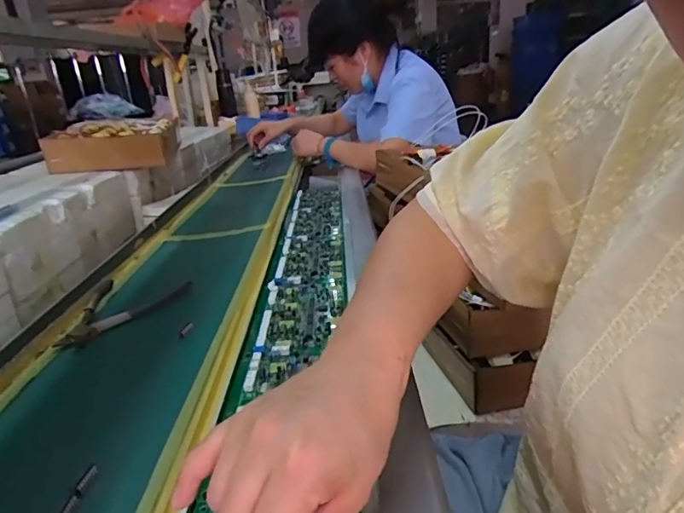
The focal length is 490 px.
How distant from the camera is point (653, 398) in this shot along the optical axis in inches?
8.34

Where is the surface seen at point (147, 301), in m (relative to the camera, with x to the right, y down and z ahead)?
(-0.212, 0.049, 0.534)

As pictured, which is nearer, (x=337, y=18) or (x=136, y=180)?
(x=136, y=180)

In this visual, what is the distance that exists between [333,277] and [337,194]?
16.09 inches

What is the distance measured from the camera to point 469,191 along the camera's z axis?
1.154ft

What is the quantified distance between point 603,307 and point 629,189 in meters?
0.062

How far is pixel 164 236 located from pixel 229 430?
1.885 feet

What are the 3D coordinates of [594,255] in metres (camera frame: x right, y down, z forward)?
(0.141, -0.001, 0.274)

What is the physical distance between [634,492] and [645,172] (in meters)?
0.150

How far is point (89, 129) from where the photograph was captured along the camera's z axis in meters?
1.134

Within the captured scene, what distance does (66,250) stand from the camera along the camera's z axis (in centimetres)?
77.9

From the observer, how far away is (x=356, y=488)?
0.766 ft

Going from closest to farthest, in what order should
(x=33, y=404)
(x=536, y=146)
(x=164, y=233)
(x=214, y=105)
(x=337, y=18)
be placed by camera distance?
(x=536, y=146), (x=33, y=404), (x=164, y=233), (x=337, y=18), (x=214, y=105)

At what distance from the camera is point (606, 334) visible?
242 mm

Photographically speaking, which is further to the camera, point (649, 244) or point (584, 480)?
point (584, 480)

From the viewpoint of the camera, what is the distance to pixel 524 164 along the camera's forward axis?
0.302m

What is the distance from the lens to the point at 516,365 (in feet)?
2.100

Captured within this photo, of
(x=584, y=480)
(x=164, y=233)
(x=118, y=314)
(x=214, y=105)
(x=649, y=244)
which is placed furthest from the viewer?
(x=214, y=105)

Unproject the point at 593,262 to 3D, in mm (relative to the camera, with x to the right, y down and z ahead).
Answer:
(141, 3, 275)

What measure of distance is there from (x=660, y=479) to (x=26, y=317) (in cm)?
73.7

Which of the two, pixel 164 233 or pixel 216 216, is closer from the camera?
pixel 164 233

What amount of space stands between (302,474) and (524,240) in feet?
0.674

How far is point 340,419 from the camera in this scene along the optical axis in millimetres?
227
